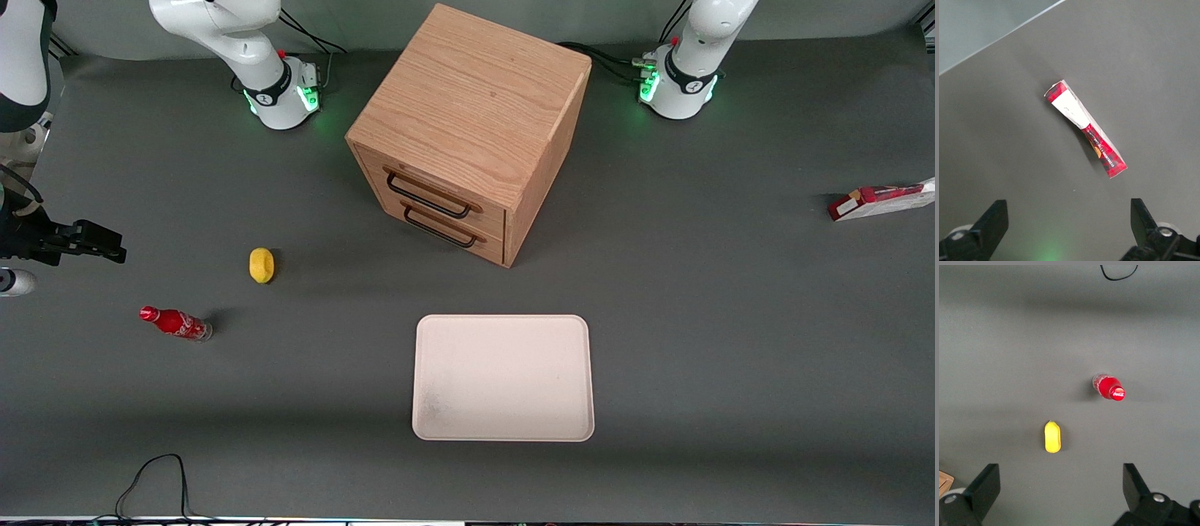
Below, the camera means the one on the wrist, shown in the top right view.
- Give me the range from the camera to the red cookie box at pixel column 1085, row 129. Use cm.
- about 38.8 centimetres
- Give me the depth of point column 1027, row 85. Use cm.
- about 48.1 centimetres
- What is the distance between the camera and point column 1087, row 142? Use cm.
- about 51.1 centimetres
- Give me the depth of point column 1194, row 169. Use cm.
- about 51.5 centimetres
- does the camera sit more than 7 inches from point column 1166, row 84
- yes
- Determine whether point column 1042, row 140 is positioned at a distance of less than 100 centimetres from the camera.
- yes
